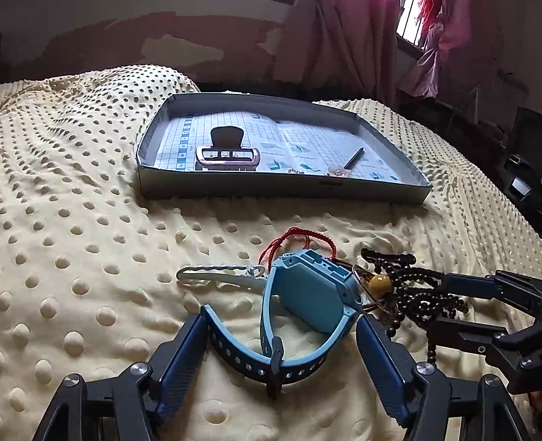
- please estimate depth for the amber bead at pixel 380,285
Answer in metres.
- 0.149 m
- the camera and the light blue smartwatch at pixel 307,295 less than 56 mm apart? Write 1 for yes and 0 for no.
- 0
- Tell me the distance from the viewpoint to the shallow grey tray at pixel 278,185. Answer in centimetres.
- 23.0 cm
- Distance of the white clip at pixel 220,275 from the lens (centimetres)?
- 13.9 cm
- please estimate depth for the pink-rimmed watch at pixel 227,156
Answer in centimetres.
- 23.4 cm
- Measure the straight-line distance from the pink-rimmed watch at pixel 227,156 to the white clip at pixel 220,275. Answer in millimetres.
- 132 mm
